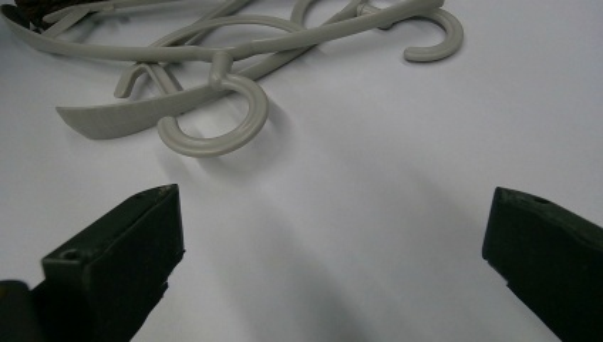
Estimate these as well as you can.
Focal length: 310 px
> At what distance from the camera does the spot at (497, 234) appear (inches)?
3.3 in
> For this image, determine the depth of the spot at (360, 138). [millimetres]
191 mm
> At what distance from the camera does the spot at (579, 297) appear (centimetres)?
6.4 cm
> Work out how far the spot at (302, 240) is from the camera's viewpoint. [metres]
0.160 m
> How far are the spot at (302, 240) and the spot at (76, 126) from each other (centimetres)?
16.8 cm
